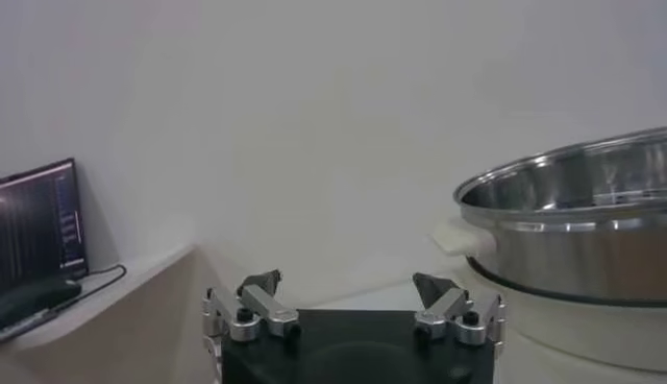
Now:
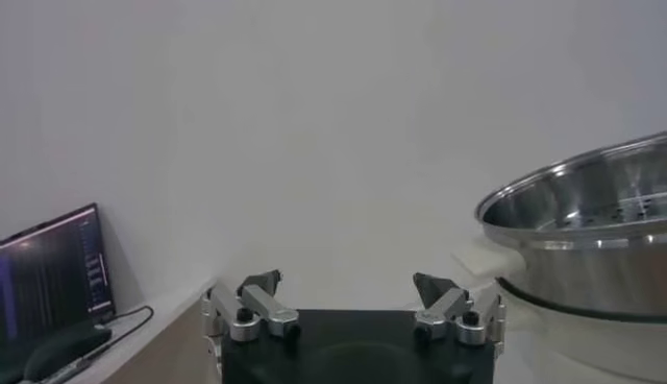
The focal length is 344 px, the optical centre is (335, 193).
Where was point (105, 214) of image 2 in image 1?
[83, 170]
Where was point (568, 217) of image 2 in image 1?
[544, 208]
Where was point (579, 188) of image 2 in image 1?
[558, 180]
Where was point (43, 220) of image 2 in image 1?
[16, 171]
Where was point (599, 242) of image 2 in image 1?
[568, 225]
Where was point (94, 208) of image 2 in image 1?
[71, 163]
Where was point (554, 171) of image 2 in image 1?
[536, 162]
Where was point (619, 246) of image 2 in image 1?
[586, 230]
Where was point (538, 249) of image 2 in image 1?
[510, 231]
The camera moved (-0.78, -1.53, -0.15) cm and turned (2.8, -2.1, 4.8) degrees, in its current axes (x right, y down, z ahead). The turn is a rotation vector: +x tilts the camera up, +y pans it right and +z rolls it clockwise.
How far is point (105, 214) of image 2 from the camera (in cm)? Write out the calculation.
Match in image 1: (83, 170)
Lens distortion: small
Corrected for the turn = (83, 170) rotated by (-2.8, 2.1, -4.8) degrees = (102, 207)
Disparity in y = 207 - 214 = -7 px, too small to triangulate
Depth ≈ 77.4 cm
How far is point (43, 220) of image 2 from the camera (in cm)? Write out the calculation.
Match in image 1: (16, 171)
Lens distortion: small
Corrected for the turn = (16, 171) rotated by (-2.8, 2.1, -4.8) degrees = (39, 214)
Disparity in y = 214 - 220 = -6 px, too small to triangulate
Depth ≈ 79.5 cm
